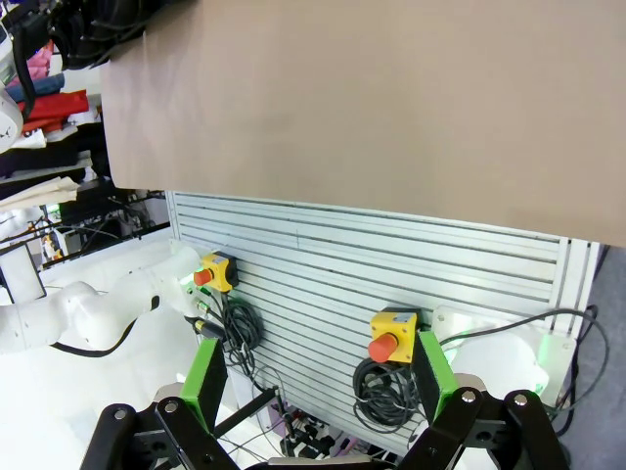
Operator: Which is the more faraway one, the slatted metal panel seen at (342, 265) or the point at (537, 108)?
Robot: slatted metal panel seen at (342, 265)
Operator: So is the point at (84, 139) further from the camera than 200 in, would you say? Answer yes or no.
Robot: No
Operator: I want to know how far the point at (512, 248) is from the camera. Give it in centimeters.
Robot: 44.9
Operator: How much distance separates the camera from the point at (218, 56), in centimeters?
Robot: 50.5
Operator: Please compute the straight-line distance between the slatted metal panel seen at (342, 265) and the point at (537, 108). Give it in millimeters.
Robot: 453
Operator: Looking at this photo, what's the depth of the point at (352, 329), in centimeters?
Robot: 69.5
